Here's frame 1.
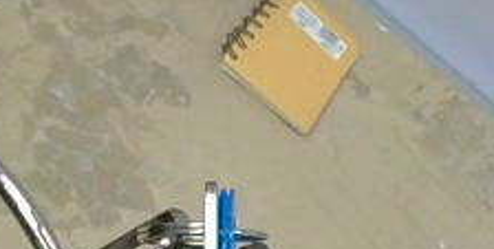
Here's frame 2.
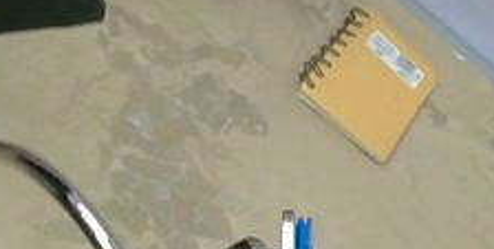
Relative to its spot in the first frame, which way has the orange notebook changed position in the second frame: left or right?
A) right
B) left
A
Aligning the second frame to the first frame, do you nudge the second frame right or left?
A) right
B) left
B
